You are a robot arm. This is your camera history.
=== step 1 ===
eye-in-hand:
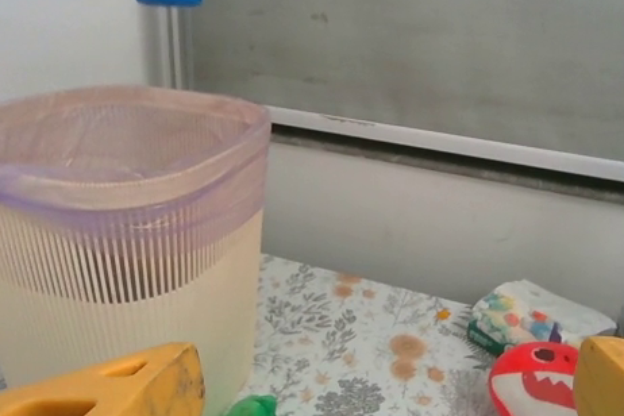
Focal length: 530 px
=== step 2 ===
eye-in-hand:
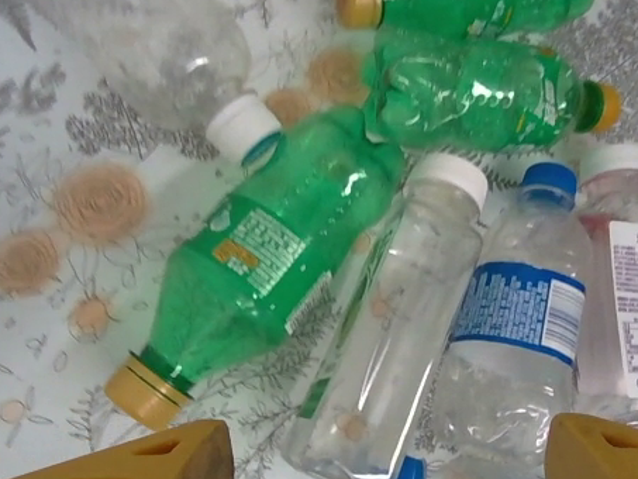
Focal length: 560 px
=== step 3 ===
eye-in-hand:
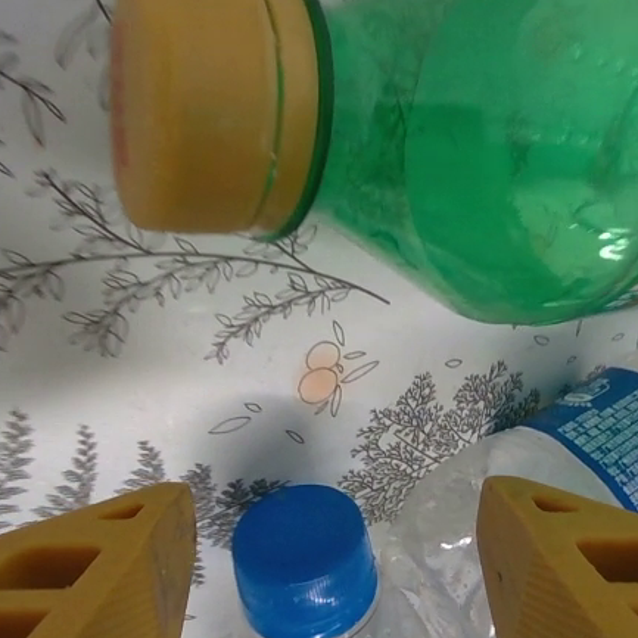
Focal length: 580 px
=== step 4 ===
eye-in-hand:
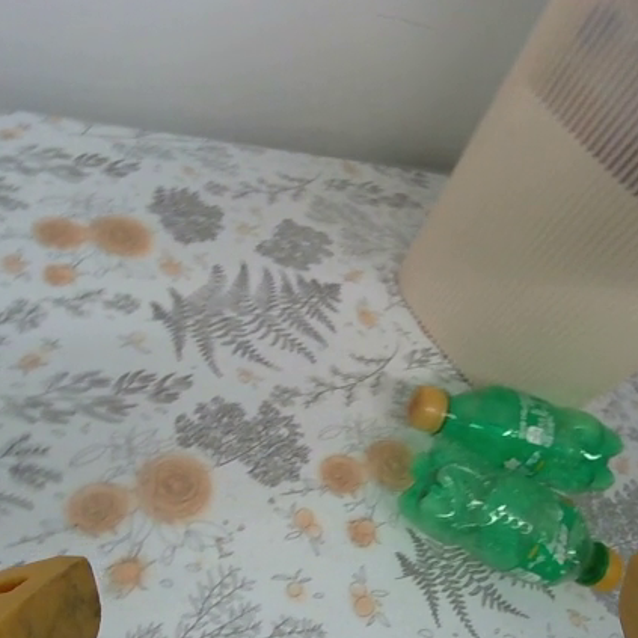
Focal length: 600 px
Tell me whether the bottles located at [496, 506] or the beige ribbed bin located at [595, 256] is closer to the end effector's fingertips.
The bottles.
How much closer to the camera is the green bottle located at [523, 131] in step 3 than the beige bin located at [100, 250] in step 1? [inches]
12.4 inches.
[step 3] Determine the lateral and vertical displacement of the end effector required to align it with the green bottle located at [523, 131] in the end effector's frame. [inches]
Right: 0.9 inches; up: 2.3 inches.
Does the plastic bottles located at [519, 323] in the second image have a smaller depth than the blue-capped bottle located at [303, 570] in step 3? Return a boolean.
False
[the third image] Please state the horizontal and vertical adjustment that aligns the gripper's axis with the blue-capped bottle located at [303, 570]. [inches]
Left: 0.2 inches; down: 1.0 inches.
